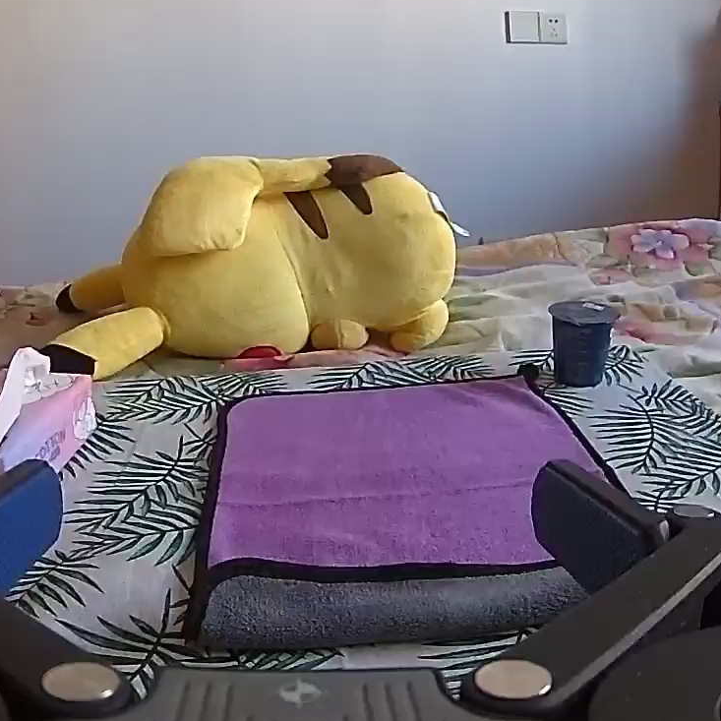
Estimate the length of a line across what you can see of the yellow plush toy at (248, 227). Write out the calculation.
Real span ≈ 21.3 cm
Edge pixels: (243, 157), (259, 345)
Apparent span = sqrt((259 - 243)^2 + (345 - 157)^2) = 189 px
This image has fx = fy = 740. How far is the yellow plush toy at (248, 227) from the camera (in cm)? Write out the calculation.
Depth = focal length * real span / apparent span = 740 * 21.3 / 189 = 83.4 cm
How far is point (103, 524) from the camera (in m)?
0.46
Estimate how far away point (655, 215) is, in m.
1.90
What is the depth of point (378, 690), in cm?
6.0
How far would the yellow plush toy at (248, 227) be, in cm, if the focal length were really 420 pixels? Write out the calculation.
Depth = focal length * real span / apparent span = 420 * 21.3 / 189 = 47.3 cm
